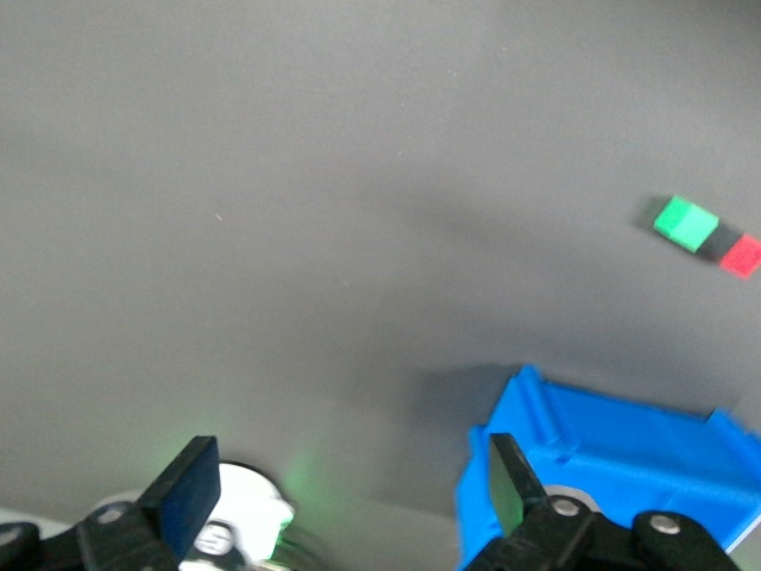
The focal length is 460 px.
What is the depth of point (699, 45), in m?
0.416
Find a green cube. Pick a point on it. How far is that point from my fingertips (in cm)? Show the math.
Where the fingertips would meet: at (355, 464), depth ~ 16.4 cm
Green cube: at (685, 223), depth ~ 45.5 cm
Forward = object depth - fingertip depth = 45.5 - 16.4 = 29.1 cm
Right of the fingertips ~ 31.0 cm
Down from the fingertips ~ -12.9 cm
Total distance = sqrt(forward**2 + right**2 + down**2) = sqrt(29.1**2 + 31.0**2 + (-12.9)**2) = 44.4 cm
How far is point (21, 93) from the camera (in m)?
0.460
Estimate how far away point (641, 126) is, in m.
0.450
